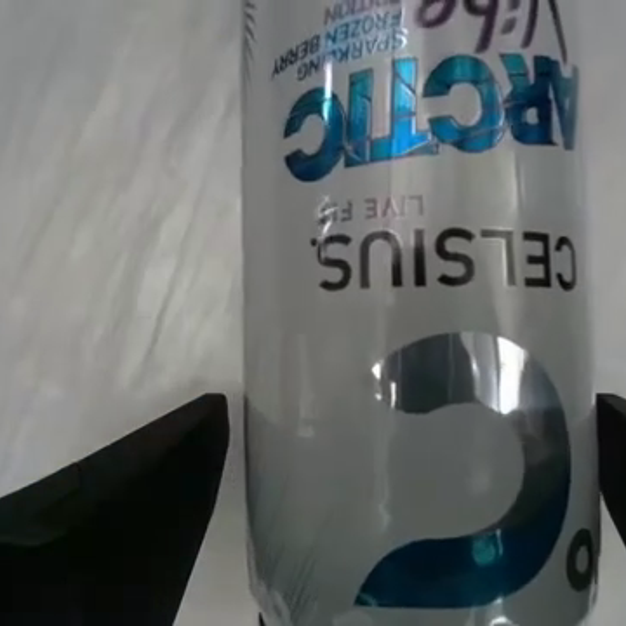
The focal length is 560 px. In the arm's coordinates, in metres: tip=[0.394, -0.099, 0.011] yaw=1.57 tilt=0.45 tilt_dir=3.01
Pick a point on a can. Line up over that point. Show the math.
Can: at (418, 331)
Spot straight below the gripper: (403, 416)
Error right in the picture: about -0.003 m
Error up in the picture: about 0.014 m
Picture right, in the arm's axes = (cos(yaw), sin(yaw)) = (cos(1.57), sin(1.57)) = (0.001, 1.000)
Picture up, in the arm's axes = (-sin(yaw), cos(yaw)) = (-1.000, 0.001)
Move = error right * picture right + error up * picture up = -0.003 * (0.001, 1.000) + 0.014 * (-1.000, 0.001) = (-0.014, -0.003) m
Target = tip + move = (0.394, -0.099) + (-0.014, -0.003) = (0.380, -0.102) m
Length of the move = sqrt((-0.014)^2 + (-0.003)^2) = 0.014 m
Lined up before the move (within 0.02 m)? 0.014 < 0.02, so yes
